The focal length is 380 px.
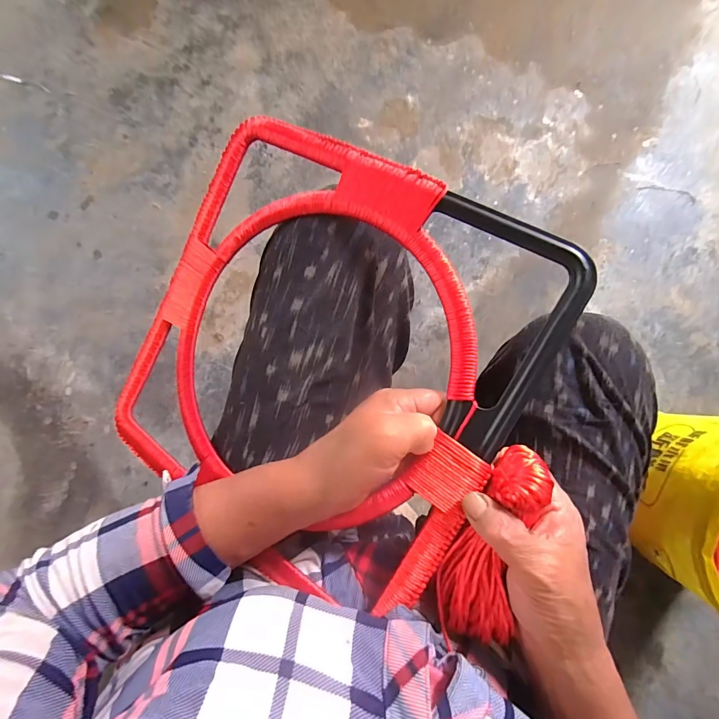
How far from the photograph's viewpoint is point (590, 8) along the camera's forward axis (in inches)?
31.37

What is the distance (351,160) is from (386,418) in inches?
8.08

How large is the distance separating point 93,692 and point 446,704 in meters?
0.224

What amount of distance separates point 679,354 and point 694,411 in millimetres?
107

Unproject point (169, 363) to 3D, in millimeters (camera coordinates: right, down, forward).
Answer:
(-393, 8, 780)

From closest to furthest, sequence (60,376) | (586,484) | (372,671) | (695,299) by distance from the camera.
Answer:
(372,671), (586,484), (695,299), (60,376)

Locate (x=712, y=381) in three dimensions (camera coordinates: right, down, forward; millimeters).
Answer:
(638, 40, 682)

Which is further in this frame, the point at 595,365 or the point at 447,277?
the point at 595,365

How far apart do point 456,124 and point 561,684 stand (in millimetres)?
889

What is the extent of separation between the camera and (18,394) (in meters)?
0.783

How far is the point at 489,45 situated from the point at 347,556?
100.8 centimetres

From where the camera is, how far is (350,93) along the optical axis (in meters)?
0.814

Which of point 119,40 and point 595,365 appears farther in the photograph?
point 119,40

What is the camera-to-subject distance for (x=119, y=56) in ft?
2.777

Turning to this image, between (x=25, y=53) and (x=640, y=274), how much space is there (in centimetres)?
140.4

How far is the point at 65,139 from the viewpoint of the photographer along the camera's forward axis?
842mm

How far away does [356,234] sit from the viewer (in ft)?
1.028

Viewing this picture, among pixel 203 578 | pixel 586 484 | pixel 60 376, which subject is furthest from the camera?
pixel 60 376

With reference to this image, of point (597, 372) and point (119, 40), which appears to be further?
point (119, 40)

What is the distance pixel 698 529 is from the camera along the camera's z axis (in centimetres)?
44.9

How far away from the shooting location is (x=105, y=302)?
29.87 inches

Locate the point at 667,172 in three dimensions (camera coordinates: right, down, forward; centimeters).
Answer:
(60.7, -36.9, 74.4)

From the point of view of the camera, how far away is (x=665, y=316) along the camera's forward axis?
2.307 ft
